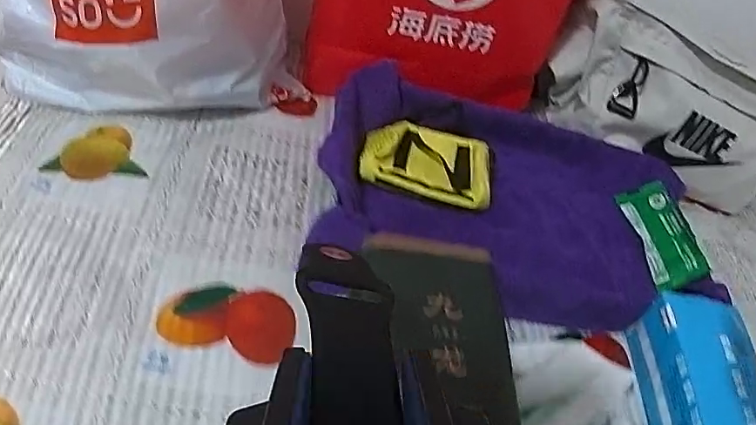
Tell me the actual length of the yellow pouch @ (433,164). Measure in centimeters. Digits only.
10
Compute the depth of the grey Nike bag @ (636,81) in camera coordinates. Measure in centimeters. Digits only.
47
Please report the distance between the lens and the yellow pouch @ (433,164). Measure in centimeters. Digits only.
43
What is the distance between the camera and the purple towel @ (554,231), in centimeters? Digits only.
43
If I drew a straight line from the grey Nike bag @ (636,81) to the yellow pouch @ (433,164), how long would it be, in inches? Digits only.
10
